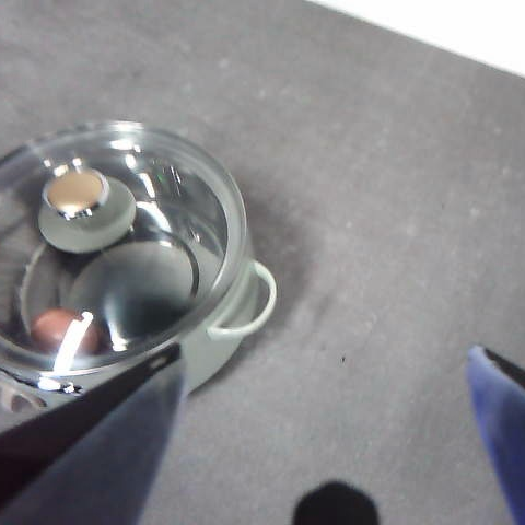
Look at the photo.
Operator: Facing the camera, which way do I nudge the lid at <178, 209> so it gets nearer the reddish-brown egg at <62, 329>, my right or left?
Robot: right
Operator: Reading the image from right to left, which do you come to first, the reddish-brown egg at <62, 329> or the lid at <178, 209>?
Robot: the lid
